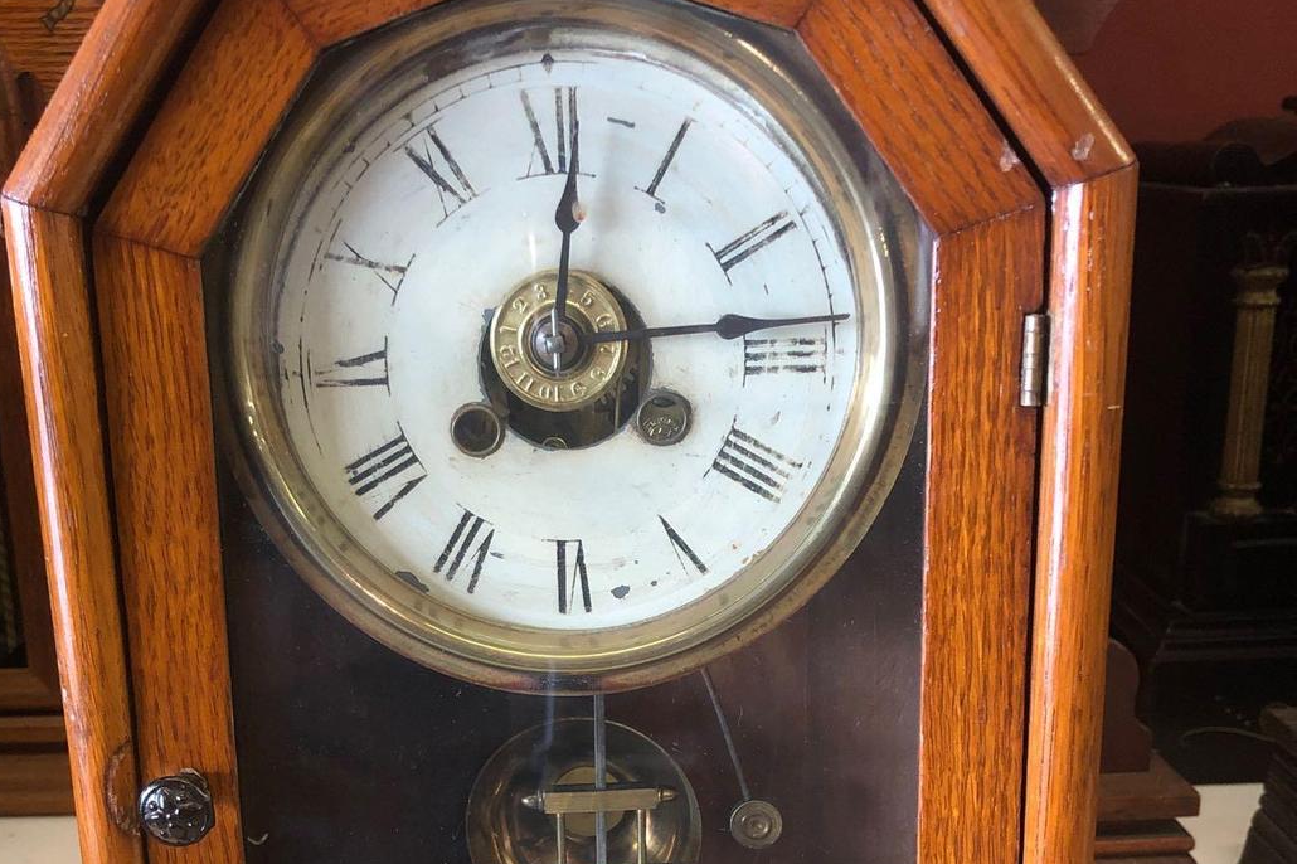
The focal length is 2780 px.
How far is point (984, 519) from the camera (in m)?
0.55
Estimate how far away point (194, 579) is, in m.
0.57
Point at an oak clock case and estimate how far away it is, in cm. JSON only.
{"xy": [582, 721], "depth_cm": 58.4}
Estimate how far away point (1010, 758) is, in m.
0.56
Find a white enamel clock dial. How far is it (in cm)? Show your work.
Position in the image: (532, 402)
Edges: (538, 674), (598, 9)
Size in the image = √((598 − 538)² + (674 − 9)²) = 668 px
Physical size ≈ 13.3 cm
Depth = focal length × physical size / size in the image = 2780 × 13.3 / 668 = 55.4 cm
